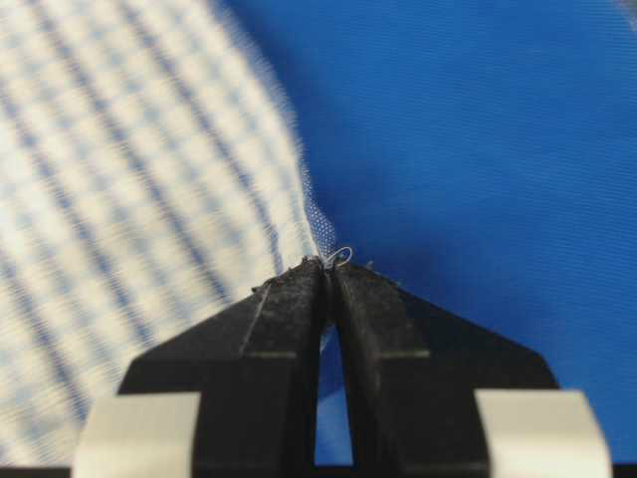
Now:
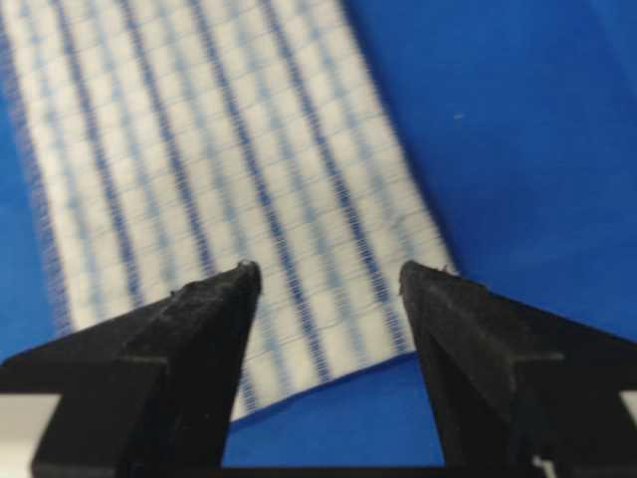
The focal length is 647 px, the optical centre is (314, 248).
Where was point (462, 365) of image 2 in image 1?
on the gripper
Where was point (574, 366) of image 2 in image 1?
on the gripper
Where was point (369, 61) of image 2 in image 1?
out of view
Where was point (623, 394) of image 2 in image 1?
on the gripper
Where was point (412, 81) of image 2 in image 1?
out of view
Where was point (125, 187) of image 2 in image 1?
out of view
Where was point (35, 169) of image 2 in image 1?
out of view
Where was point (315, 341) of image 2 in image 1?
out of view
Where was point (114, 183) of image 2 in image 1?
out of view
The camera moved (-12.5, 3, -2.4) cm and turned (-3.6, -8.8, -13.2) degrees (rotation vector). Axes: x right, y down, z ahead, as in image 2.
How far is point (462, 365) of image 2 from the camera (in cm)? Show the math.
Match in image 1: it moves with the camera, so can't triangulate
Depth: about 10.9 cm
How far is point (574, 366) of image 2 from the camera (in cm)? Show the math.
Match in image 1: it moves with the camera, so can't triangulate
Depth: about 8.3 cm
